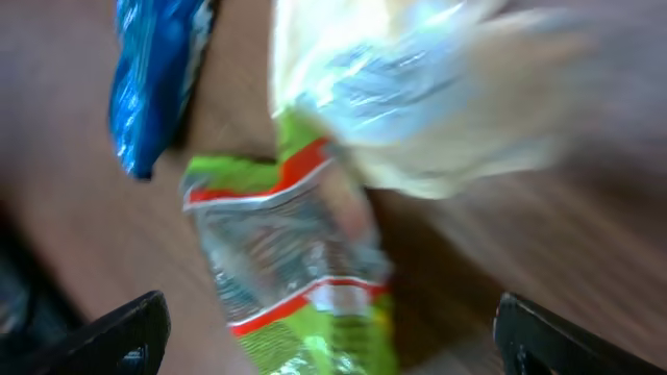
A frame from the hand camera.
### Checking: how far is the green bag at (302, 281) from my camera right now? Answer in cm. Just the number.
14.6

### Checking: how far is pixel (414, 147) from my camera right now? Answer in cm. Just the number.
15.2

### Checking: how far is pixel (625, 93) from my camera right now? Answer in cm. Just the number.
11.4

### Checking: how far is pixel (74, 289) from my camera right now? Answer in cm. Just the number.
35.1

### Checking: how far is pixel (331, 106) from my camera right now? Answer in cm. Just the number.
16.1

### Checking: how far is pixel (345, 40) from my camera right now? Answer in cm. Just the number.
14.1

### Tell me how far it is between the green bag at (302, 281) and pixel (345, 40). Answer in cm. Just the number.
10.4

